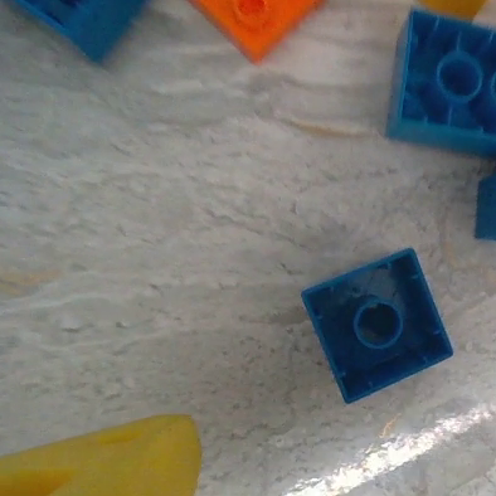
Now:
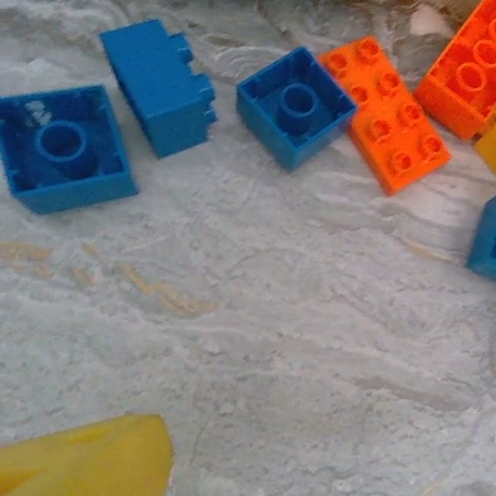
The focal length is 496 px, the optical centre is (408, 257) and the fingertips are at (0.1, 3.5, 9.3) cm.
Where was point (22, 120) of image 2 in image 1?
out of view
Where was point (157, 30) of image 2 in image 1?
out of view
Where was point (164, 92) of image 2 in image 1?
out of view
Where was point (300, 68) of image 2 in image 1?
out of view
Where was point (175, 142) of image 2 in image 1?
out of view
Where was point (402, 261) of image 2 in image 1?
[296, 150]
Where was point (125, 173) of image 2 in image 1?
out of view
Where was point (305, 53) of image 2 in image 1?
out of view
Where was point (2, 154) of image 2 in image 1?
out of view
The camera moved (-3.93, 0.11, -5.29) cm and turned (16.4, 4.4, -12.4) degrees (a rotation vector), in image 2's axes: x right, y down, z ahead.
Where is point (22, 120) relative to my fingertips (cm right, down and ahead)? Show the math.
In image 1: out of view, so can't triangulate
Depth ~ 14.9 cm
Right of the camera ~ -11.8 cm
Down from the camera ~ -4.2 cm
Offset = (right, down, depth) - fingertips = (-11.8, -4.2, 14.9) - (0.1, 3.5, 9.3) = (-11.9, -7.7, 5.6) cm
Is that point where the fingertips would close? no
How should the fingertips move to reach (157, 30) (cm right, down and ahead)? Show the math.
In image 1: out of view, so can't triangulate
Depth ~ 15.8 cm
Right of the camera = (x - centre x) * depth / focal length = (157 - 408) * 15.8 / 496 = -8.0 cm
Down from the camera = (y - centre y) * depth / focal length = (30 - 257) * 15.8 / 496 = -7.2 cm
Offset = (right, down, depth) - fingertips = (-8.0, -7.2, 15.8) - (0.1, 3.5, 9.3) = (-8.1, -10.7, 6.5) cm
Is that point where the fingertips would close? no
